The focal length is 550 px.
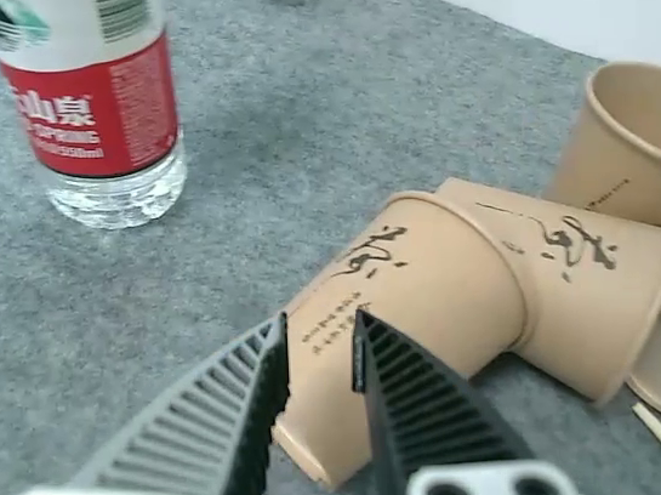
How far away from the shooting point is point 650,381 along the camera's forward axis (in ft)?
0.686

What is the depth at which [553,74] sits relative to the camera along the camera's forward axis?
349 millimetres

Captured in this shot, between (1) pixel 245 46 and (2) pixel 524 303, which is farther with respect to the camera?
(1) pixel 245 46

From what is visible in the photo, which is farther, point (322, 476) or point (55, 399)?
point (55, 399)

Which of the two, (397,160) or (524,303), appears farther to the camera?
(397,160)

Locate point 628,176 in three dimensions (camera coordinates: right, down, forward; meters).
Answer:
(0.109, -0.026, 0.198)

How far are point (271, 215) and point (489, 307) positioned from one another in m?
0.113

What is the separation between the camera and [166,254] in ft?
0.749

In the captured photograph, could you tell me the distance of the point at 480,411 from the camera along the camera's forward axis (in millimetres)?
93

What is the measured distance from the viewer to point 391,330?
12.1 centimetres

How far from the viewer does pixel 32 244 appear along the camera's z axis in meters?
0.225

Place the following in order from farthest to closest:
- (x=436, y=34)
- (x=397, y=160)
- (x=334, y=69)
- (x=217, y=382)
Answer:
1. (x=436, y=34)
2. (x=334, y=69)
3. (x=397, y=160)
4. (x=217, y=382)

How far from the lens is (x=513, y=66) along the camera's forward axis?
0.352 m

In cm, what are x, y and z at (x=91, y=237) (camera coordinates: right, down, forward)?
(-9.9, -0.4, 23.0)

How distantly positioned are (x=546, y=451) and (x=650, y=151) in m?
0.111

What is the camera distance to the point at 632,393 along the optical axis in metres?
0.212

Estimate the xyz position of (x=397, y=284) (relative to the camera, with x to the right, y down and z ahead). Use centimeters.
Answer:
(2.0, 1.1, 16.3)

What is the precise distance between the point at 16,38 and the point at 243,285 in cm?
11.4

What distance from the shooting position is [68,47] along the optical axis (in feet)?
0.565

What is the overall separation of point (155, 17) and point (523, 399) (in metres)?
0.190

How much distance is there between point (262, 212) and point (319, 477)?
4.98 inches

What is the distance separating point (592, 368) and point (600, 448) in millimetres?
40

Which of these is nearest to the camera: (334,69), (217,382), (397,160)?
(217,382)
